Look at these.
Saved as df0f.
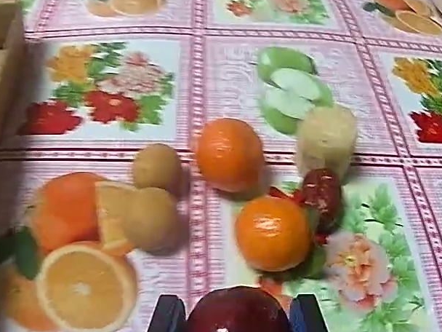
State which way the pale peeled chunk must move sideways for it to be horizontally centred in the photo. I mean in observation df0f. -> left
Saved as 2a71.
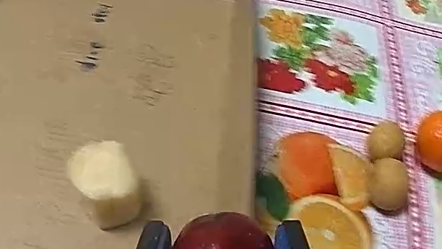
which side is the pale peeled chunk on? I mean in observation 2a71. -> left
